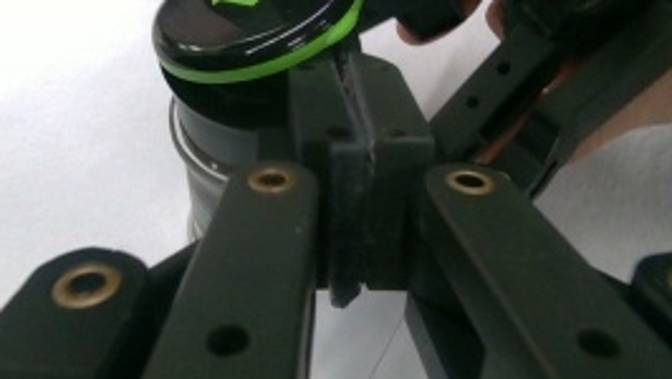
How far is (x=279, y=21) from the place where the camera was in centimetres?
9.9

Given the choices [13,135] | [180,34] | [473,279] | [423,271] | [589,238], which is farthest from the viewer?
[589,238]

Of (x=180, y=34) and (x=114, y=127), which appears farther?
(x=114, y=127)

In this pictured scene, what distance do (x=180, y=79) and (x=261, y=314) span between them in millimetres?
68

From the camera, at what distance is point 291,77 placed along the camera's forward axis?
0.315 feet

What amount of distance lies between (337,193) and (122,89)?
16.4cm

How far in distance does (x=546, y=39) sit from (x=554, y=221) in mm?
116

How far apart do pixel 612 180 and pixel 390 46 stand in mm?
110

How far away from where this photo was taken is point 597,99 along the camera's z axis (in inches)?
4.62

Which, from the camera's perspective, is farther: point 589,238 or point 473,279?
point 589,238

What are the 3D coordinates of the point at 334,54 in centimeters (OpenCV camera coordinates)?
(0.0, -2.6, 10.3)

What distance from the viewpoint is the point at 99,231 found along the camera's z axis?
190 mm

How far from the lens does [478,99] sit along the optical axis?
0.127 metres

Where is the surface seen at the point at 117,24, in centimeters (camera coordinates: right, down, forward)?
(-9.6, -7.3, 23.1)

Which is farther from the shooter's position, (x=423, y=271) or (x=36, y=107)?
(x=36, y=107)

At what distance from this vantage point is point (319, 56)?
0.332 feet

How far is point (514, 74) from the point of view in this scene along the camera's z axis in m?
0.125

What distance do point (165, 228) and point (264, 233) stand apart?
0.455ft

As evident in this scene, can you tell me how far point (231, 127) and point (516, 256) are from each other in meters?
0.061

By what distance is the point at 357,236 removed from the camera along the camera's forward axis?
0.289ft

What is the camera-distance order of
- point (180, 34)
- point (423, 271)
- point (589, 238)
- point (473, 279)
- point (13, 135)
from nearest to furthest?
point (473, 279), point (423, 271), point (180, 34), point (13, 135), point (589, 238)

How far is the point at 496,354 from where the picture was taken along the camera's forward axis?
2.41 inches

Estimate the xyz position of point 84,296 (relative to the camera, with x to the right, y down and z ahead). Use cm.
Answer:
(-2.8, 1.2, 5.9)
